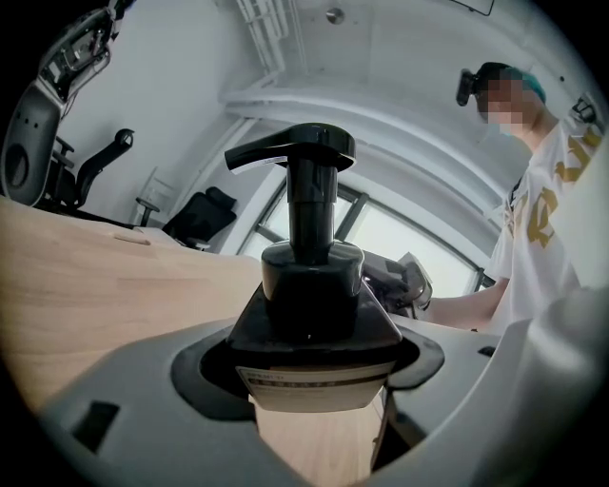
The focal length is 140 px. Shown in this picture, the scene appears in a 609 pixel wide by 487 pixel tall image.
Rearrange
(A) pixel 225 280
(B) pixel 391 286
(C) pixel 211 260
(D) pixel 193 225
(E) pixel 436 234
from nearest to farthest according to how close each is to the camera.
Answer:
(B) pixel 391 286
(A) pixel 225 280
(C) pixel 211 260
(D) pixel 193 225
(E) pixel 436 234

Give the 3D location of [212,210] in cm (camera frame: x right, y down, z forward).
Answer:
(-93.2, -32.1, 120.5)

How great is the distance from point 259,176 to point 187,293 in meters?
1.41

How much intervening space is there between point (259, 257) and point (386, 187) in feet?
4.87

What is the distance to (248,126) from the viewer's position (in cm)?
136.6

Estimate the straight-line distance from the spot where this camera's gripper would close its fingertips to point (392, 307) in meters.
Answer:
0.15

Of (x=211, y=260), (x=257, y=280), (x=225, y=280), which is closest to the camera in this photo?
(x=225, y=280)

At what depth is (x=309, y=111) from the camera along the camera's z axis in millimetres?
1043

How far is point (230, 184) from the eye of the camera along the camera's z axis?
141.6 centimetres

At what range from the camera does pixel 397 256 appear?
1362mm

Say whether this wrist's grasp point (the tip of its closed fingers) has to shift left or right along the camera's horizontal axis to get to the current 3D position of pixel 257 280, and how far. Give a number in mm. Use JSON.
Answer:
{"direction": "left", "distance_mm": 237}

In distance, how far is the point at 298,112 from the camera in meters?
1.07

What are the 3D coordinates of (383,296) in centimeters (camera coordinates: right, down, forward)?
(10.8, 7.8, 19.5)

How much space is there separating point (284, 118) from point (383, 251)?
1.71m

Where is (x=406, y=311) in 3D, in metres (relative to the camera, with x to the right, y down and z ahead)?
(0.134, 0.094, 0.168)

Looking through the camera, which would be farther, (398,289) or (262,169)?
(262,169)

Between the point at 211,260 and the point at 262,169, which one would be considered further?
the point at 262,169

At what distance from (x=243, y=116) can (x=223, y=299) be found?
6.845 ft

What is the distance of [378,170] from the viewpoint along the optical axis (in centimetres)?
117.1

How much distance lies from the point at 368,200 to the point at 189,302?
5.291 feet

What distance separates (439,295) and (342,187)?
5.297 ft

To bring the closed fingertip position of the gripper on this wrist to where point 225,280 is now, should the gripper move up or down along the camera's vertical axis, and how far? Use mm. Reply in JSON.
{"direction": "down", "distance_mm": 63}

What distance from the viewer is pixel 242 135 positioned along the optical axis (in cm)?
137.7

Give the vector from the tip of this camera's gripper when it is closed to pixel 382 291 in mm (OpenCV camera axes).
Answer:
(97, 16, 83)

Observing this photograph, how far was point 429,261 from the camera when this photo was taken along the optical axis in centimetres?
128.7

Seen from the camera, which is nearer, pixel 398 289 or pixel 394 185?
pixel 398 289

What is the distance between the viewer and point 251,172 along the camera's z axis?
139.8 centimetres
